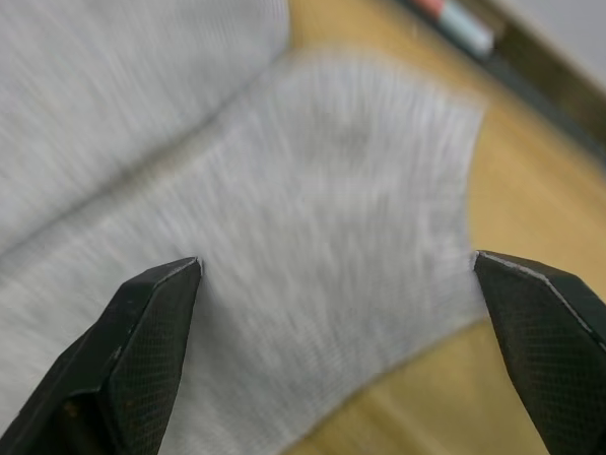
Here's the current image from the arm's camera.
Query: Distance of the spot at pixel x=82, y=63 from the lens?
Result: 11.9 cm
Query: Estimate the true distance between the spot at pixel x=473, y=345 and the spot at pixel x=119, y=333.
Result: 8.7 cm
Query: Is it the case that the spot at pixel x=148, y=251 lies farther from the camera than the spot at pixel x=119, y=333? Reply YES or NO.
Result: YES
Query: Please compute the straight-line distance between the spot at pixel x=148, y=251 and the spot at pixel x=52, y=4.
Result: 8.6 cm
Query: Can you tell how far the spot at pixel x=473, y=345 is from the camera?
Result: 10.5 cm
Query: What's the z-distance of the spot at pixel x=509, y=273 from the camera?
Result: 8.9 cm
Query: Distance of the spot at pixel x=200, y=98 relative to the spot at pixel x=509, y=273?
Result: 9.7 cm
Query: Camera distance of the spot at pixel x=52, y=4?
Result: 12.2 cm
